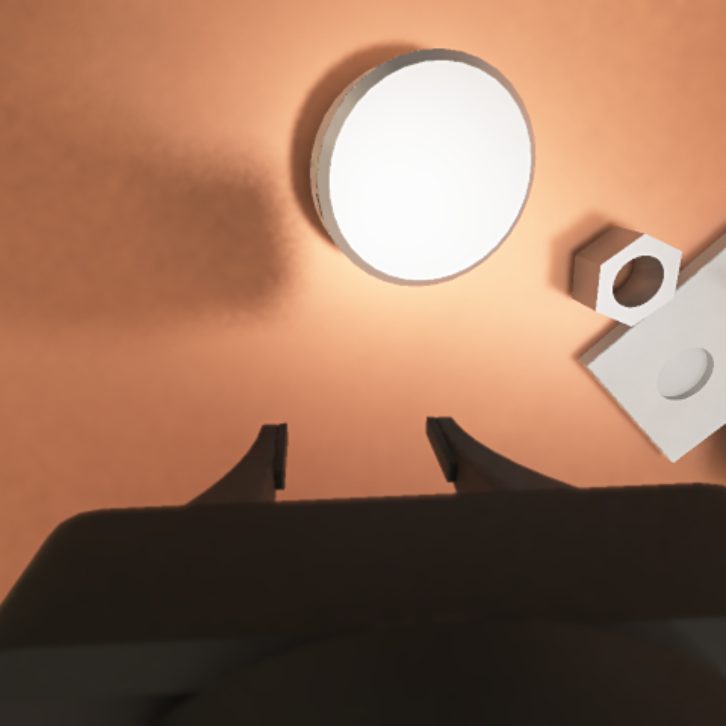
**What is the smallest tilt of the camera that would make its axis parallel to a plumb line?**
Around 27 deg.

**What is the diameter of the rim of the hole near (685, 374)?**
Around 32 mm.

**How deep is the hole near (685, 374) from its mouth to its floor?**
Around 4 mm.

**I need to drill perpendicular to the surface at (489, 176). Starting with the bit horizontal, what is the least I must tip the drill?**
Around 90 deg.

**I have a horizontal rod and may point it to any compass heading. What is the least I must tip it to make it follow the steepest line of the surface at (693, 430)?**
Around 0 deg.

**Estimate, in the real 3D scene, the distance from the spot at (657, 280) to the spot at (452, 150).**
Around 128 mm.

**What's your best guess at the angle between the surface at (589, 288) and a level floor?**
Around 90 deg.

